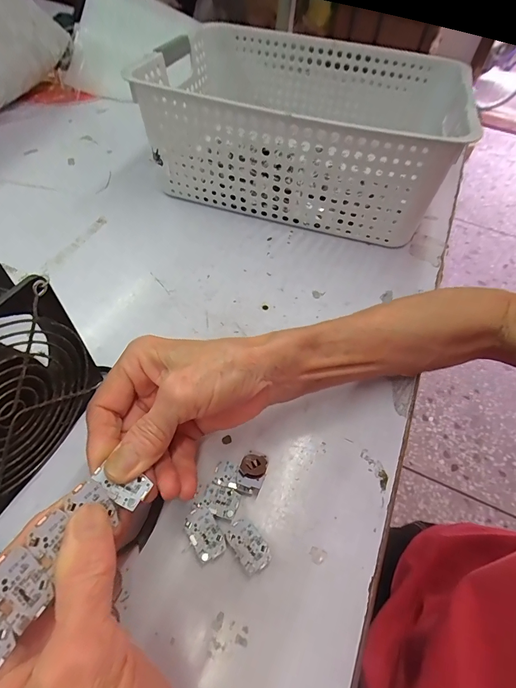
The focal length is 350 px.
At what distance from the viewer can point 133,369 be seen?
198mm

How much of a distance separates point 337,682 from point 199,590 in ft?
0.279

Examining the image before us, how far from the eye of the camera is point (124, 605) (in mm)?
191

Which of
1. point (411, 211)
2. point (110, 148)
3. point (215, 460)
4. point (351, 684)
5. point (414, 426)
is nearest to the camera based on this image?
point (351, 684)

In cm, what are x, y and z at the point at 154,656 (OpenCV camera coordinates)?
(-5.4, 16.3, 18.0)

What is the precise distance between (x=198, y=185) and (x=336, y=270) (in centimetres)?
19.2

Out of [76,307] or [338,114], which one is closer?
[76,307]

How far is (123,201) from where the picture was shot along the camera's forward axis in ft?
1.423

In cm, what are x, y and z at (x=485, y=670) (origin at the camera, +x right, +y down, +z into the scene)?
(14.8, 21.2, 22.4)

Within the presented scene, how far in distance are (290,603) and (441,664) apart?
15.2 cm

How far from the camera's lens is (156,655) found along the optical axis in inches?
7.11

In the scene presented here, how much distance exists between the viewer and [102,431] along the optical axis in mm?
188

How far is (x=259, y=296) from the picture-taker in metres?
0.344

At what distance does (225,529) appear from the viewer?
0.705 feet

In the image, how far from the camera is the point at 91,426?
188 millimetres

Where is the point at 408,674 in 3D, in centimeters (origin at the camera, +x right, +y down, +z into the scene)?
(11.7, 25.8, 26.9)

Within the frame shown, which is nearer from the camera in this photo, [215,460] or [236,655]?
[236,655]

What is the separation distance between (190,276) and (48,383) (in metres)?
0.182

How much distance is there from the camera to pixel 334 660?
185 mm

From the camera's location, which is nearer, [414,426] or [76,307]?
[76,307]

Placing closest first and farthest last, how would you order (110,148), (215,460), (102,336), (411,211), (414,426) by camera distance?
1. (215,460)
2. (102,336)
3. (411,211)
4. (110,148)
5. (414,426)

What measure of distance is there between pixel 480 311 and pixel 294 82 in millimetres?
450

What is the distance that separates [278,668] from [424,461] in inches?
40.82
